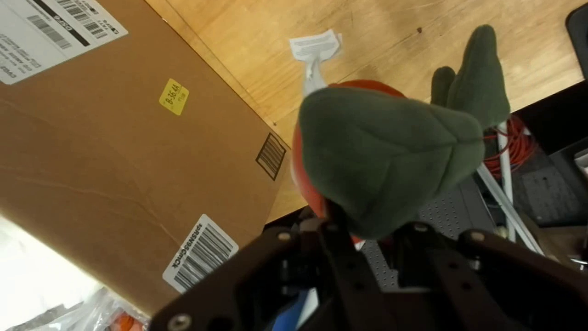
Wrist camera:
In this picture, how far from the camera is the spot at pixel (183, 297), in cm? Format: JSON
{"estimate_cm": 9.1}
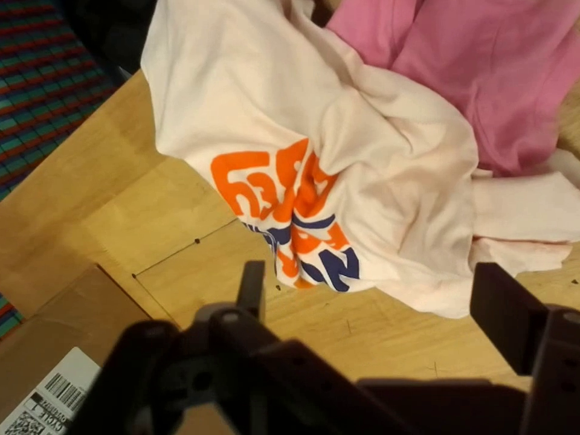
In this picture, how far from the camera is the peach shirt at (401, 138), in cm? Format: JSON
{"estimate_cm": 23.7}
